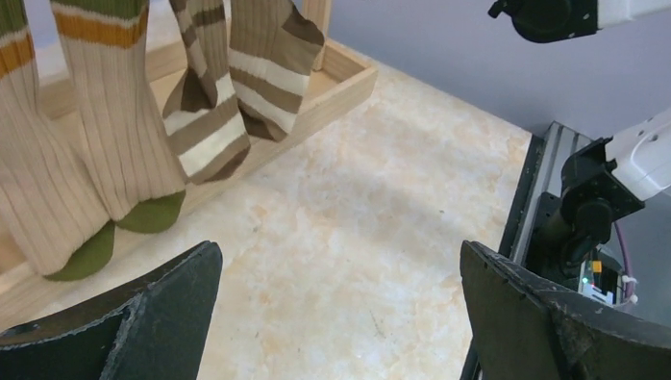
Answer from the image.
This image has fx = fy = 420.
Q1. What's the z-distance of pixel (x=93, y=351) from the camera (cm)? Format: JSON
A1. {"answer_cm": 7.2}

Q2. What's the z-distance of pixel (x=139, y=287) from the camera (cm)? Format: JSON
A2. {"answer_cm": 10.0}

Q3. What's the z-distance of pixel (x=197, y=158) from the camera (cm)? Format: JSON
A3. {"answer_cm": 37.9}

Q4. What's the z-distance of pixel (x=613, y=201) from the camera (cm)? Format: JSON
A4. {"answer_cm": 43.2}

